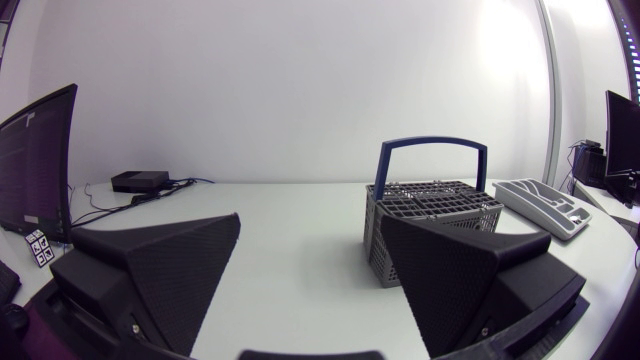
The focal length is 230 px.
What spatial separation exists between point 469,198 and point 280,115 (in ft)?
2.040

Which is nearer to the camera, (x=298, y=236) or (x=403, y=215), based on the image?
(x=403, y=215)

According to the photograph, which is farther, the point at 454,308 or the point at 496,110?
the point at 496,110

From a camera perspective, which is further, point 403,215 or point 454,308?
point 403,215

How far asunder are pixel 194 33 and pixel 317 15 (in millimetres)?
463

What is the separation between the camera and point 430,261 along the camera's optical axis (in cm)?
6.4

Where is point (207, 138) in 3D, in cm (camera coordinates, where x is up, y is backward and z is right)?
(8.9, -76.6, -37.6)

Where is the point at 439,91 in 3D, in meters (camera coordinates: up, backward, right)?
(0.279, -0.751, 0.503)

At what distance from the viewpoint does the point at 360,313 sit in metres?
0.245

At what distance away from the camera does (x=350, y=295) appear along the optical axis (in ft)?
0.921

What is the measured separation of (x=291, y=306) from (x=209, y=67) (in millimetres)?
775

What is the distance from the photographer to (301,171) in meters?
0.804

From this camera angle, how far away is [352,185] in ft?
2.551

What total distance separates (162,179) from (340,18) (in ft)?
2.834

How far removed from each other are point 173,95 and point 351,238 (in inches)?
30.85

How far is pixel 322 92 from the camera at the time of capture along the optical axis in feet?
2.443

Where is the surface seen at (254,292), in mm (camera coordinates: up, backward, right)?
(-189, -286, -82)

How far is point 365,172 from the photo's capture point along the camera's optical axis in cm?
81.3

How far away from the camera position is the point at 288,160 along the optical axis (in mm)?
794

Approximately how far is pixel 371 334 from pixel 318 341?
0.210 feet

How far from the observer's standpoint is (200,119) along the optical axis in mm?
749

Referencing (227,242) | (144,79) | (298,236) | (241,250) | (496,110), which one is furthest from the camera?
(496,110)

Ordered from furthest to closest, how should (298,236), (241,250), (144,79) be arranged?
1. (144,79)
2. (298,236)
3. (241,250)
